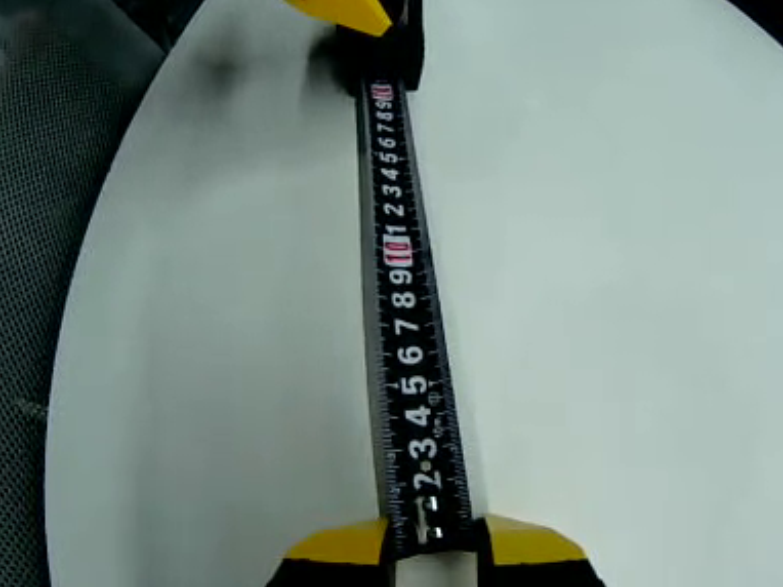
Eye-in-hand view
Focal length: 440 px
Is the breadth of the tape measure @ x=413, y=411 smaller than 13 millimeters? No.
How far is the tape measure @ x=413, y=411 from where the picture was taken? 125 millimeters from the camera.
